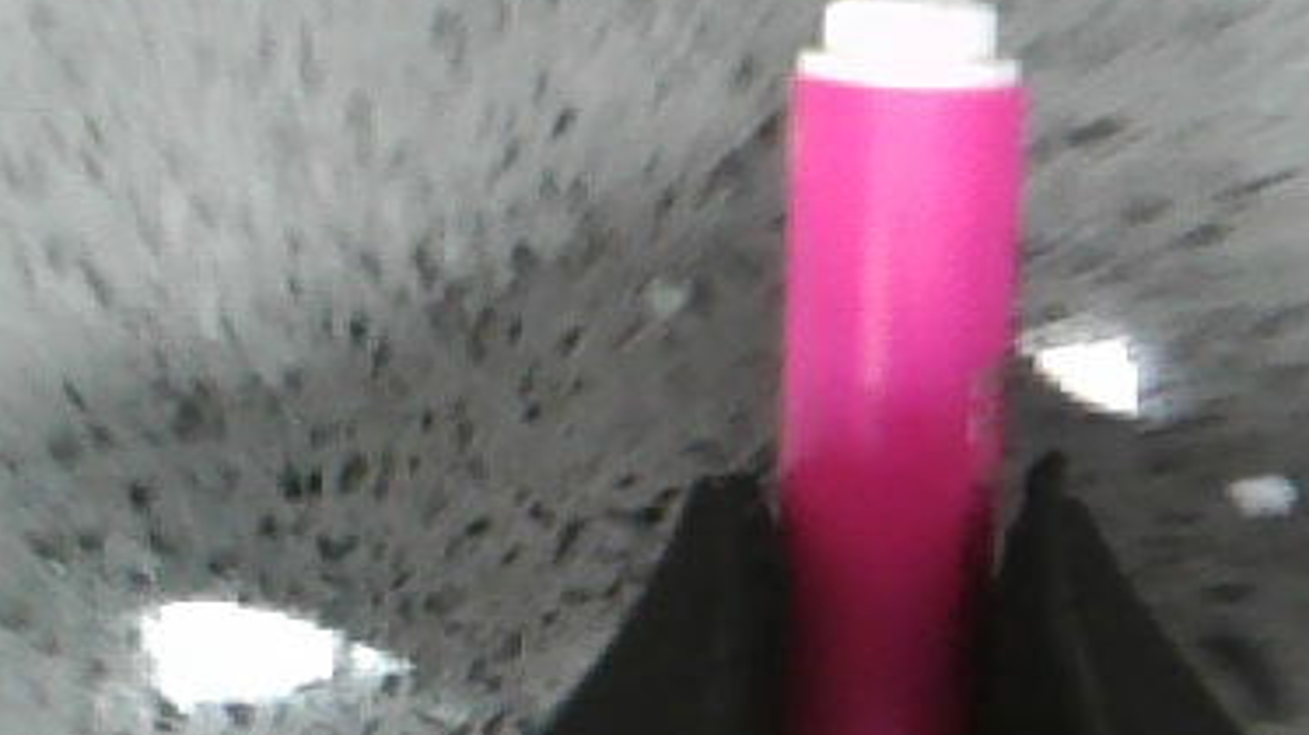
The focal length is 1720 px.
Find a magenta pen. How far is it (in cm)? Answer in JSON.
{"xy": [904, 103], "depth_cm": 10.0}
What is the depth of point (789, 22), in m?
0.14
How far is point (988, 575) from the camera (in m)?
0.11
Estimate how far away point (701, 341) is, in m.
0.14
